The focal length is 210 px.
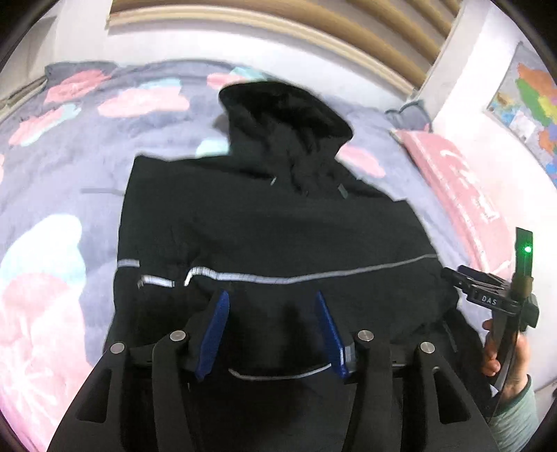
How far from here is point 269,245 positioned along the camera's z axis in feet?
0.641

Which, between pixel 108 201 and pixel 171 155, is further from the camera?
pixel 171 155

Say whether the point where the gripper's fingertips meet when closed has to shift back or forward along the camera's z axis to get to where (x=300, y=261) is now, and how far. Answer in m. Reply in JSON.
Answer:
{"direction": "forward", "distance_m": 0.065}

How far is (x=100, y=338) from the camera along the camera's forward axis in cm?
11.9

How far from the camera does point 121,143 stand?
0.255 metres

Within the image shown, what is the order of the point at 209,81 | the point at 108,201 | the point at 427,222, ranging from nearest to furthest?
the point at 108,201
the point at 427,222
the point at 209,81

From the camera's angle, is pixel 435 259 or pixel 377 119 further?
pixel 377 119

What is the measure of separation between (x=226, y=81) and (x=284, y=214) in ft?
1.810

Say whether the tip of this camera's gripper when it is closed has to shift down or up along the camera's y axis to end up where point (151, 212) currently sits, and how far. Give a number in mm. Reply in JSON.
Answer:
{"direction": "up", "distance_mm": 58}

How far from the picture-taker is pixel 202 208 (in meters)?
0.196

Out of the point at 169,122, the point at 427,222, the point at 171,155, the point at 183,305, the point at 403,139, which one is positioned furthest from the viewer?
the point at 403,139

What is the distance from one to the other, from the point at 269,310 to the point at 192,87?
1.905 ft

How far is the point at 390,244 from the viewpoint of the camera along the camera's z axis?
260 millimetres

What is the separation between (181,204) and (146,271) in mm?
75

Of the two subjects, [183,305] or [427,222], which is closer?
[183,305]

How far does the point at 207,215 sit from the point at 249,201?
0.049 m

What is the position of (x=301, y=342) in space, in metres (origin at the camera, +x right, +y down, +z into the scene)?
(0.021, 0.080, 0.150)

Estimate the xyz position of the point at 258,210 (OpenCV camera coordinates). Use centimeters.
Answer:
(-1.6, -2.8, 21.7)

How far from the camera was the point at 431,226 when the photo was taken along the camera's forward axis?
0.418 m

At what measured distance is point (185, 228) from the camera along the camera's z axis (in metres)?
0.176

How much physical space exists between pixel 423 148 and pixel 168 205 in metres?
0.829

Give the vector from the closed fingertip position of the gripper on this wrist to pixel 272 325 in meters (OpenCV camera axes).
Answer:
(-0.001, 0.031, 0.022)

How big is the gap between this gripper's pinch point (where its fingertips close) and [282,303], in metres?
0.040

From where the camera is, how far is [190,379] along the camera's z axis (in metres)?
0.060

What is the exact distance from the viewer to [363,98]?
29.52 inches

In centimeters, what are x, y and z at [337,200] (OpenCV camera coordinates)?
(8.6, -5.1, 28.2)

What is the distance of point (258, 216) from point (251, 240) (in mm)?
32
